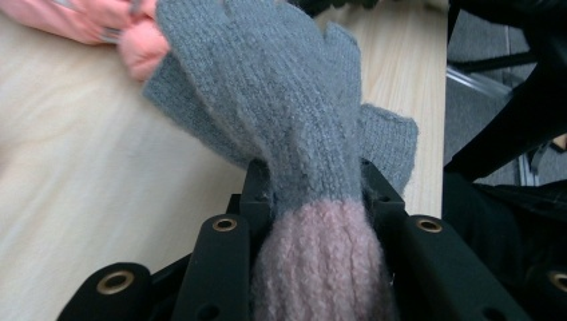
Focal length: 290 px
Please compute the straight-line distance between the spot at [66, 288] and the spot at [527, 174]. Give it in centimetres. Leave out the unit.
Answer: 133.5
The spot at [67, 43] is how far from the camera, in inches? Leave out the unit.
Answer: 7.2
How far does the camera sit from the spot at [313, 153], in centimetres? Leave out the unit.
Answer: 8.2
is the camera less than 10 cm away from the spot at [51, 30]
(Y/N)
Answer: N
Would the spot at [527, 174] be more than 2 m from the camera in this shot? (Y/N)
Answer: N
